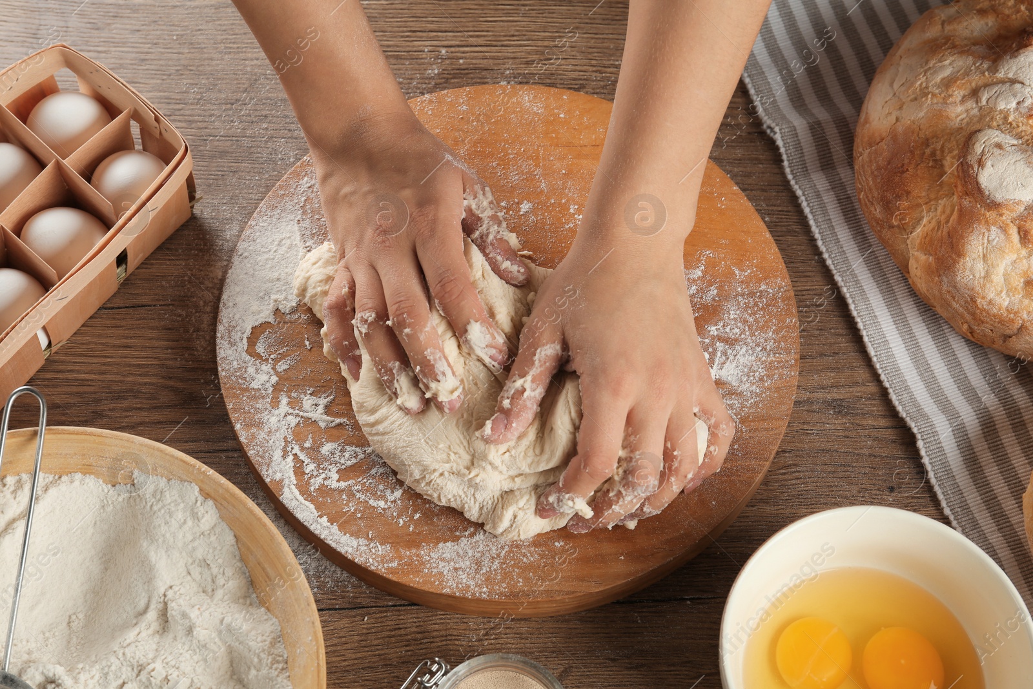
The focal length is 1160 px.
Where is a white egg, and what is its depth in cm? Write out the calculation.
Pixel: (62, 237)
Endpoints: (22, 239), (106, 232)
Apparent size = √((106 − 22)² + (239 − 232)²) = 84 px
True size ≈ 5.2 cm
Depth = focal length × true size ÷ apparent size = 1160 × 5.2 ÷ 84 = 71.8 cm
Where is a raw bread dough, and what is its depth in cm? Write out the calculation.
Pixel: (456, 434)
Endpoints: (313, 251), (567, 518)
Apparent size = √((567 − 313)² + (518 − 251)²) = 369 px
True size ≈ 21.8 cm
Depth = focal length × true size ÷ apparent size = 1160 × 21.8 ÷ 369 = 68.5 cm
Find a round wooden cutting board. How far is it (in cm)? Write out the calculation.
Pixel: (545, 218)
Endpoints: (239, 437), (793, 296)
Apparent size = √((793 − 239)² + (437 − 296)²) = 572 px
True size ≈ 36.2 cm
Depth = focal length × true size ÷ apparent size = 1160 × 36.2 ÷ 572 = 73.4 cm
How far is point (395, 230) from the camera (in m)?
0.693
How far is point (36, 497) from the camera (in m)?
0.650
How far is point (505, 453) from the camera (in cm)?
67.4
